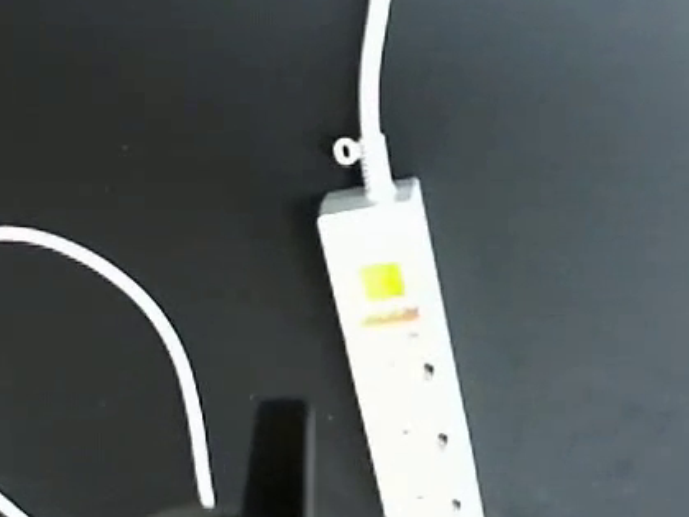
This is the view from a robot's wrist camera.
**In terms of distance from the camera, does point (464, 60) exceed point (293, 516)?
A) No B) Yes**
B

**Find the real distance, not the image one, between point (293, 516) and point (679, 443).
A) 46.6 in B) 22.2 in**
B

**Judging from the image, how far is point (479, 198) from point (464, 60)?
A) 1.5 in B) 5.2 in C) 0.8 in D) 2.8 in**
D

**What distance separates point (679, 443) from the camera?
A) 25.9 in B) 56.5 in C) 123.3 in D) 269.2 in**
A

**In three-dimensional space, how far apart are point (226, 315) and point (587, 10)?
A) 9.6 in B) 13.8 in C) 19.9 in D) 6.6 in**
A

